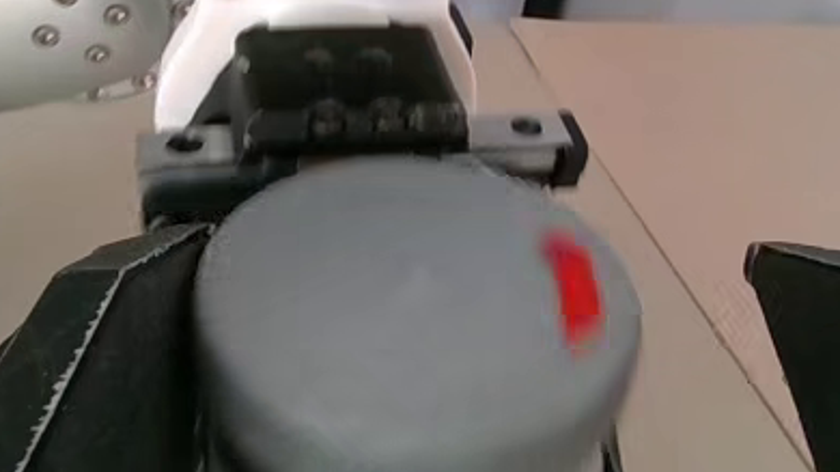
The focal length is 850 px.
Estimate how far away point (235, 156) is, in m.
0.135
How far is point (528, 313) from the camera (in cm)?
8.7
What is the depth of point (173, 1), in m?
0.216
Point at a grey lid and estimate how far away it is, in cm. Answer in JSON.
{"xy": [390, 354], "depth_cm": 8.2}
